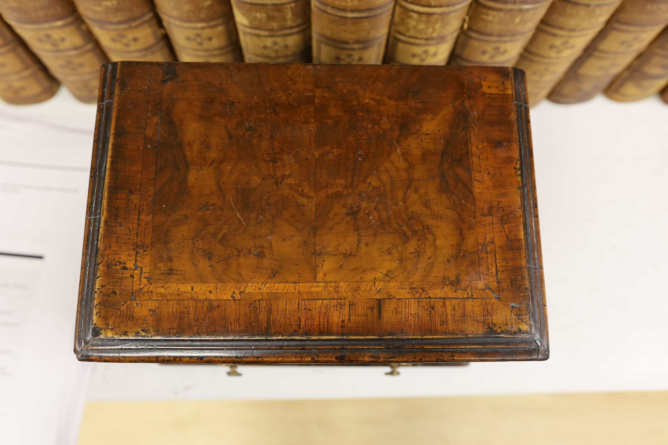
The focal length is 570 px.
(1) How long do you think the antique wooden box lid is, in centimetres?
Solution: 30
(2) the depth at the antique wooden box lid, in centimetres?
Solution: 38
